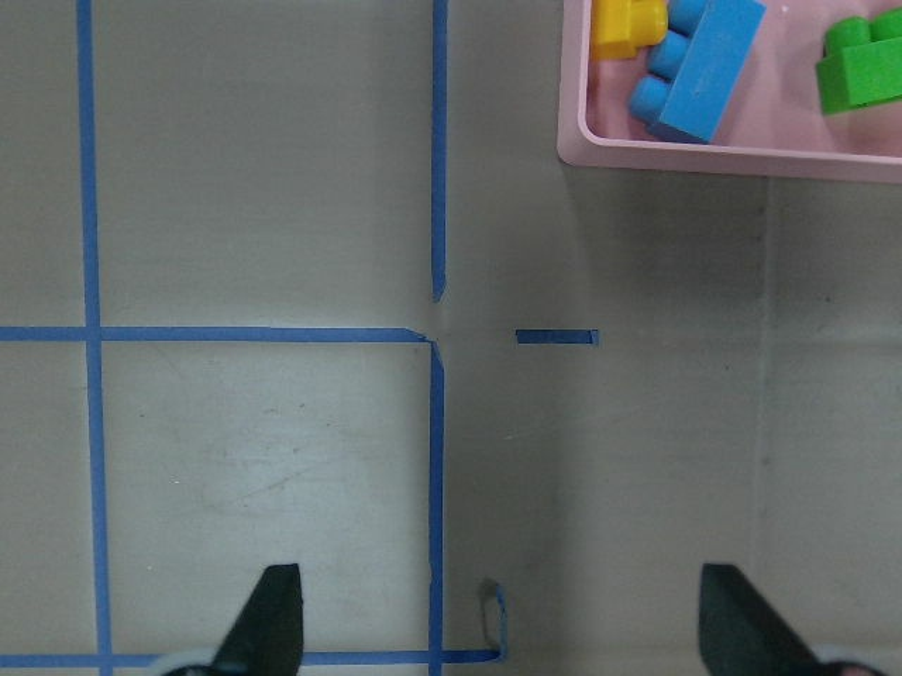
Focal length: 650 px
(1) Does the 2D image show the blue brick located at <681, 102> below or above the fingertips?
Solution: The blue brick located at <681, 102> appears above the fingertips in the 2D image.
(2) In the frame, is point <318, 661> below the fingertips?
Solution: Yes.
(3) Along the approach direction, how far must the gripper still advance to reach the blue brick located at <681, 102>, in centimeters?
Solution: 29.1 centimeters.
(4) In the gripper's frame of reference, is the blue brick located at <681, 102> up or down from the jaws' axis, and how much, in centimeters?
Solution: It's 18.2 centimeters up.
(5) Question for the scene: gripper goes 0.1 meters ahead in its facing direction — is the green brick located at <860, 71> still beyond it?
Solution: Yes.
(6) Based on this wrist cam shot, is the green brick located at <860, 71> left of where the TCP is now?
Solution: No.
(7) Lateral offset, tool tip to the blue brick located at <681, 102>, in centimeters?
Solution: Around 13.4 centimeters to the right.
